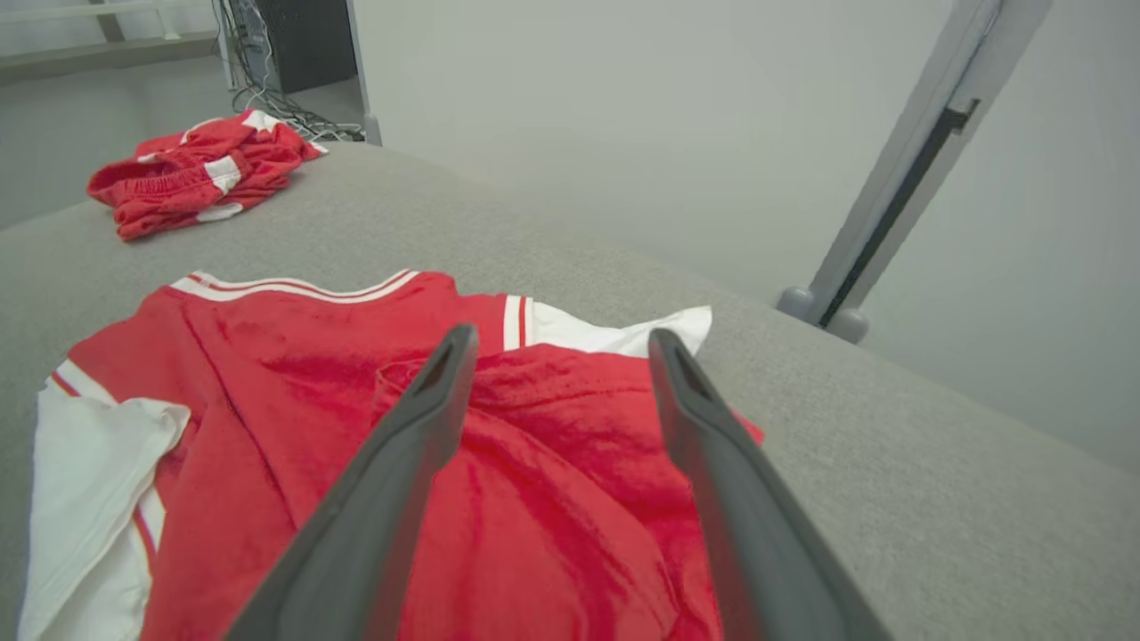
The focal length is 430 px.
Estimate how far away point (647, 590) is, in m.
0.130
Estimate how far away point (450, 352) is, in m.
0.095
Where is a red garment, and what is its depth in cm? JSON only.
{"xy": [203, 172], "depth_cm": 33.1}
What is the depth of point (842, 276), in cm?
53.7
